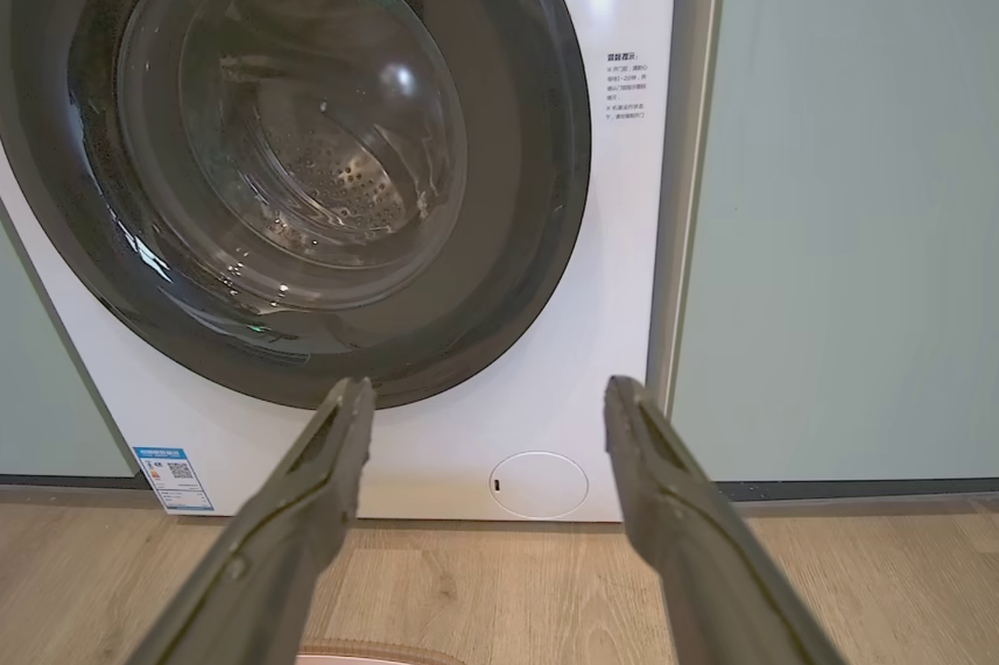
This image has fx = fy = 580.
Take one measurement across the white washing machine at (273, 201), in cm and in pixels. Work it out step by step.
Physical size ≈ 60.6 cm
Opposite edges: (2, 201), (658, 201)
Size in the image = 658 - 2 = 656 px
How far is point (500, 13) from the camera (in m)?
0.407
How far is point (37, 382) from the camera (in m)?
0.666
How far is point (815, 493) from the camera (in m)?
0.667
